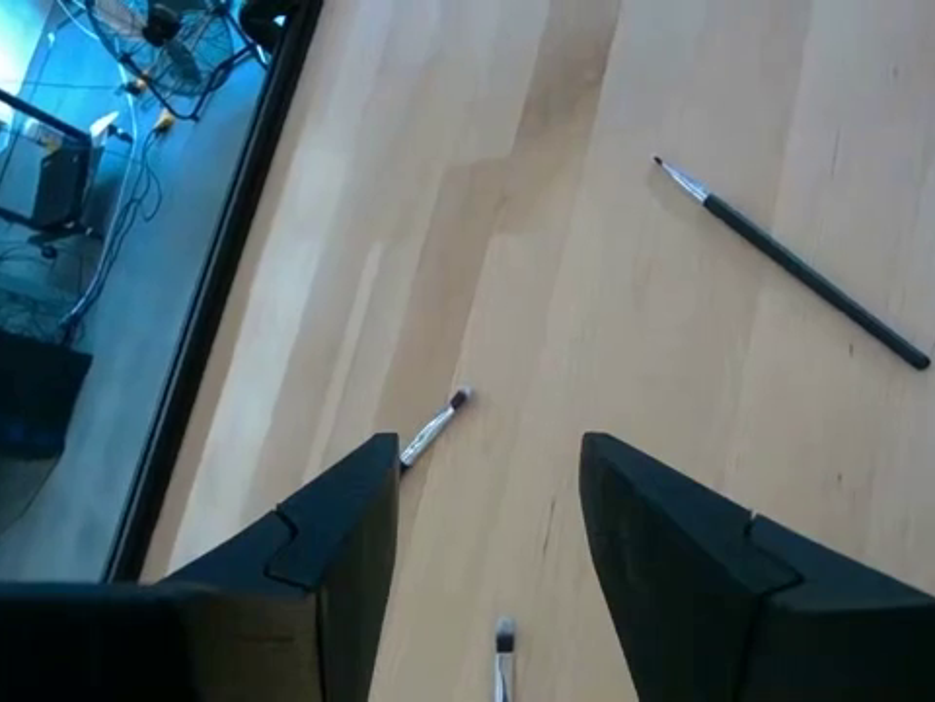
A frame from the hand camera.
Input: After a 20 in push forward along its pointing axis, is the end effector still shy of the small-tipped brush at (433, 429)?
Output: No
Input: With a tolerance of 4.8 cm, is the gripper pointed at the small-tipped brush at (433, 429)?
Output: No
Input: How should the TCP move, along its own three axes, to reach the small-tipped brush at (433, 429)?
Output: Left by 0.1 in, then down by 3.6 in, then forward by 7.9 in
